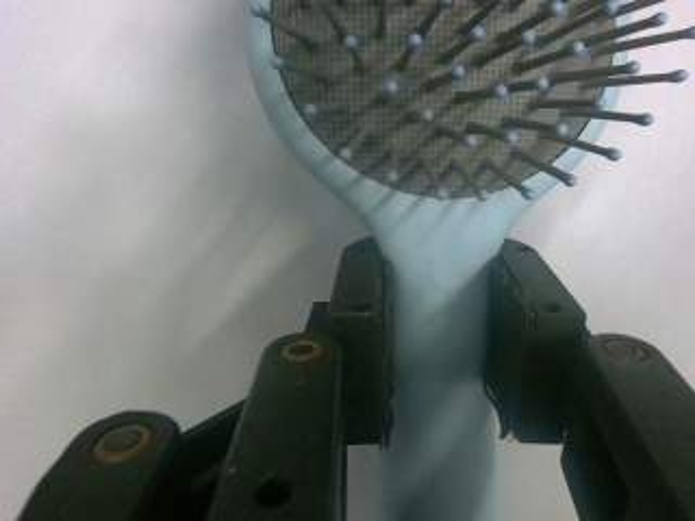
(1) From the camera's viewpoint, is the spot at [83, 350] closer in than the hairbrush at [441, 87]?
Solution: No
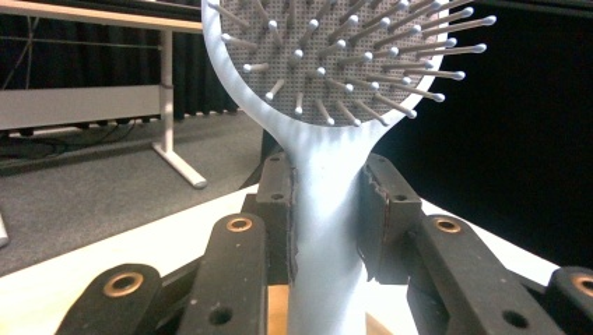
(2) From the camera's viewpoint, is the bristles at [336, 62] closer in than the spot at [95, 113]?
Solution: Yes
